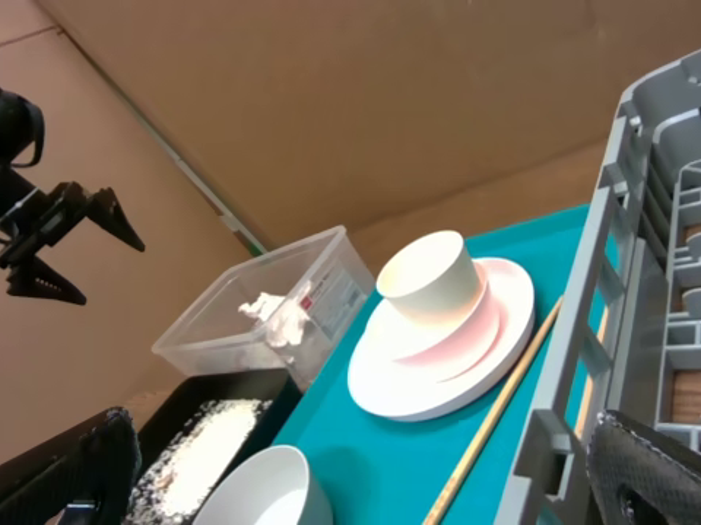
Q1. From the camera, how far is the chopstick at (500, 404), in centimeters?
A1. 32.7 cm

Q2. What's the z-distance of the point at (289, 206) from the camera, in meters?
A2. 0.964 m

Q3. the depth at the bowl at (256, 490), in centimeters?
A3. 38.8 cm

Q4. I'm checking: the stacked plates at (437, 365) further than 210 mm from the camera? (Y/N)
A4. Y

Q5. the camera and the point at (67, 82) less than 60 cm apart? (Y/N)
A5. N

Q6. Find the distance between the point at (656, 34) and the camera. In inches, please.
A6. 18.6 in

